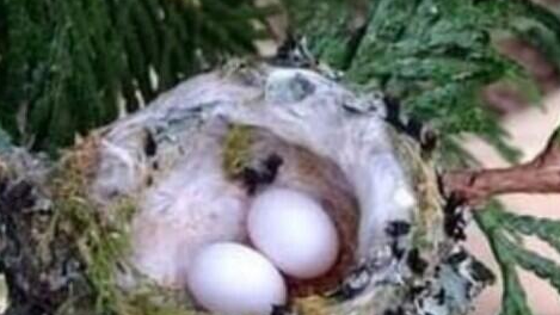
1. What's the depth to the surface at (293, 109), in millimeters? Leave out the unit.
320
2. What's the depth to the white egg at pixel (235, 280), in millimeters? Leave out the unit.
315
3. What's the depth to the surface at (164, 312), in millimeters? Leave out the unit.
301
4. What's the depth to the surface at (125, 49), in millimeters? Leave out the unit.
366
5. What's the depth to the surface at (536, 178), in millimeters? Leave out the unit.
317
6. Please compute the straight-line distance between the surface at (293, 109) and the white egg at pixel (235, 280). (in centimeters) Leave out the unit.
2.2
